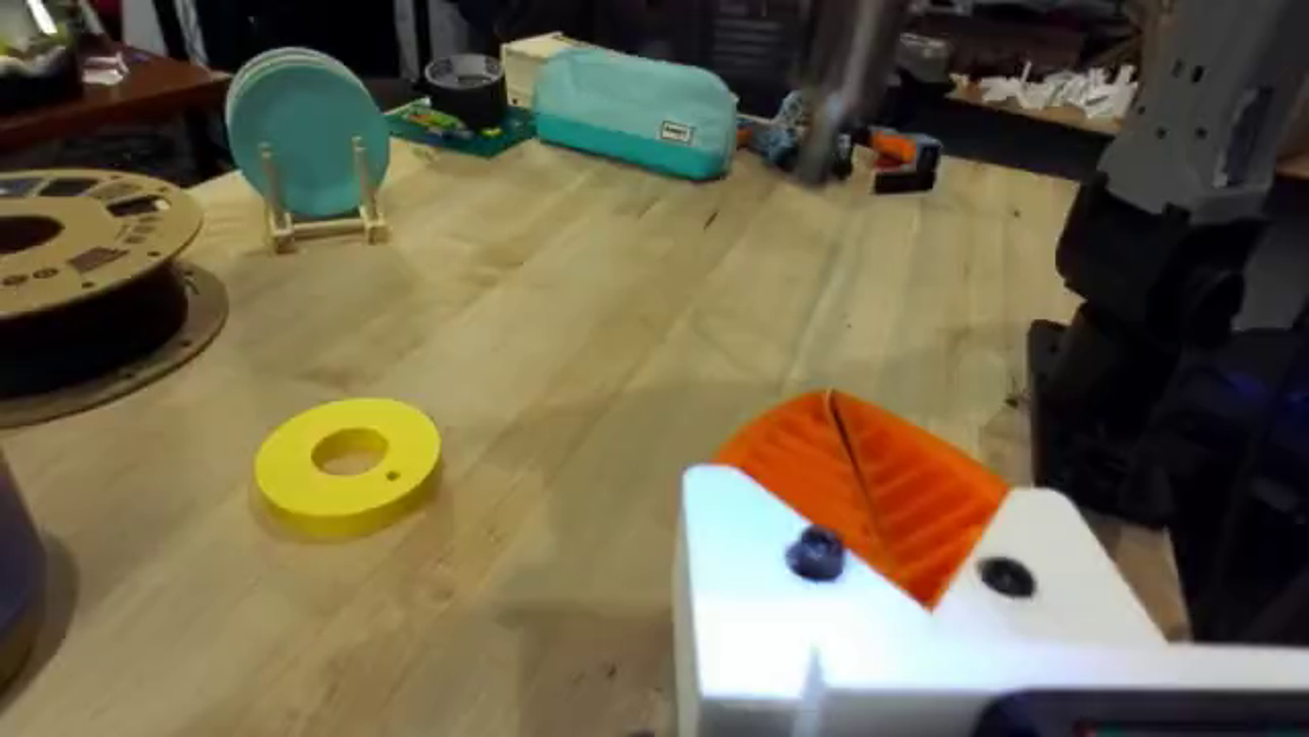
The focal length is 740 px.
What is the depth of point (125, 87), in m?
1.193
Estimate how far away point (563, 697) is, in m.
0.300
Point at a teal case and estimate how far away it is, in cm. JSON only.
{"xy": [643, 111], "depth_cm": 76.6}
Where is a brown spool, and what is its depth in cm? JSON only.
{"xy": [111, 314], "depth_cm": 42.3}
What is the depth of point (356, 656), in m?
0.307
